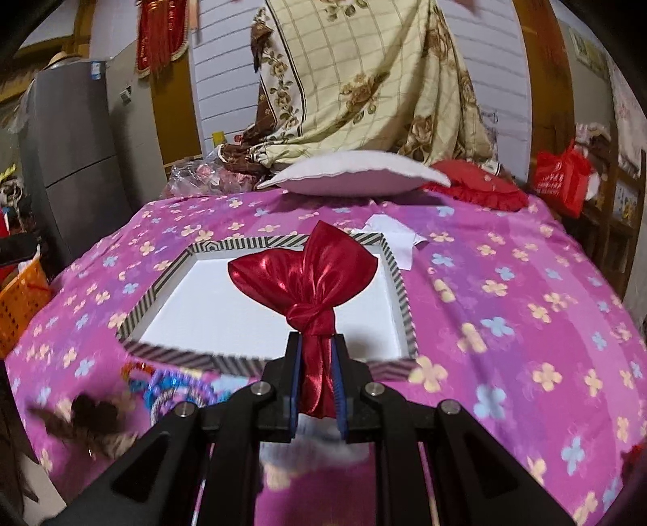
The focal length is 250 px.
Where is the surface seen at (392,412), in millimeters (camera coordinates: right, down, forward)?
(25, 42, 66)

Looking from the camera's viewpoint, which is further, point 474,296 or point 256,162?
point 256,162

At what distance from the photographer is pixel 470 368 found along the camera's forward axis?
19.4 cm

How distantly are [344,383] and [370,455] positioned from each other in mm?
121

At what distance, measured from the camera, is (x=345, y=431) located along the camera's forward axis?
6.6 centimetres

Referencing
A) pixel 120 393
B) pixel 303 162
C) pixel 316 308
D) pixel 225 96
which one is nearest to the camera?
pixel 316 308

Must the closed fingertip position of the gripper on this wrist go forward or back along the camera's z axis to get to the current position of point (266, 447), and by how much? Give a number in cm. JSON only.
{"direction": "forward", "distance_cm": 3.2}

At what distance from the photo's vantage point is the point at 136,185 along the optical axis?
1385 mm

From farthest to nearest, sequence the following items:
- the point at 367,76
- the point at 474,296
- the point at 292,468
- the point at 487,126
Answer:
1. the point at 487,126
2. the point at 367,76
3. the point at 474,296
4. the point at 292,468

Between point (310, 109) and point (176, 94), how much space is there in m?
0.845

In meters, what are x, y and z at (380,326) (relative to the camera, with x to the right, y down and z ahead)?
(0.074, 0.054, 0.258)

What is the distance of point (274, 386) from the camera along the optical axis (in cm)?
8.2

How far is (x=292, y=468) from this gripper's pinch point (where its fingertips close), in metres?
0.111

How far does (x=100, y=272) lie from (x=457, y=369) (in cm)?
70.5

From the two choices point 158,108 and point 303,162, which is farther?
point 158,108

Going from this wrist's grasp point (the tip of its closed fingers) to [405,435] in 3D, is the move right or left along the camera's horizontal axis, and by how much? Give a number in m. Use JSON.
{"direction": "right", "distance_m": 0.025}

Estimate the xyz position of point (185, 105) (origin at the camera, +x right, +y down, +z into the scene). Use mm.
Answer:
(-716, -966, 1015)

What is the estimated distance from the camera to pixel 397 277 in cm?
27.6

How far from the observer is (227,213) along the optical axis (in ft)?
2.012

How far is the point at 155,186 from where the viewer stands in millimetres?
1373

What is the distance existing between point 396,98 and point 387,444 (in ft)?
3.151

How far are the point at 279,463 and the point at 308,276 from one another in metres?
0.147

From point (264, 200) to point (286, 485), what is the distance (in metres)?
0.642

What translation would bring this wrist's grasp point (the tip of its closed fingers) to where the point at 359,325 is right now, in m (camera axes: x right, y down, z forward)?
(0.051, 0.016, 0.134)

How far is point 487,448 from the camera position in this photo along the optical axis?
4.3cm

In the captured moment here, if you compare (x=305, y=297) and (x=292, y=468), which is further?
(x=292, y=468)

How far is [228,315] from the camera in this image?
11.60 inches
